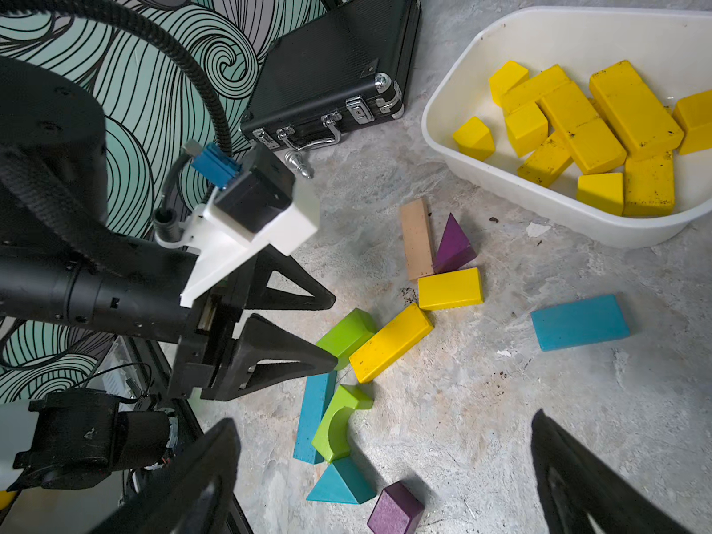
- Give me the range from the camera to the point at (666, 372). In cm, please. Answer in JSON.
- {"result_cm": 19.6}
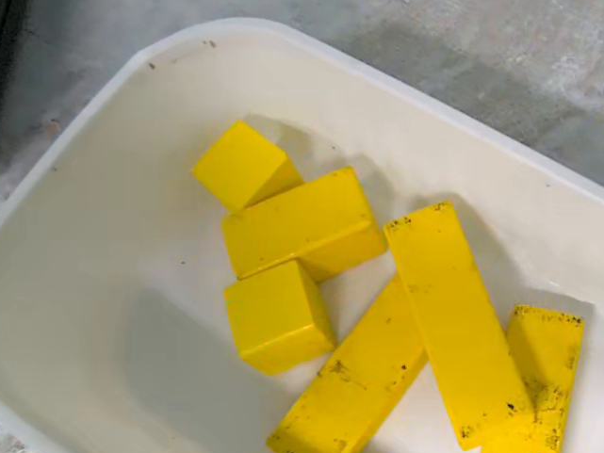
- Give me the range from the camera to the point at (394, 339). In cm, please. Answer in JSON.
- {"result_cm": 25.7}
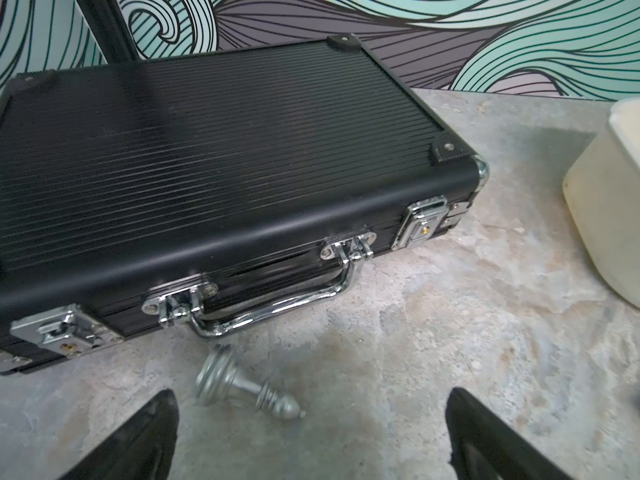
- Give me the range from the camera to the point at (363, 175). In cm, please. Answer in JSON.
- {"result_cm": 16.1}
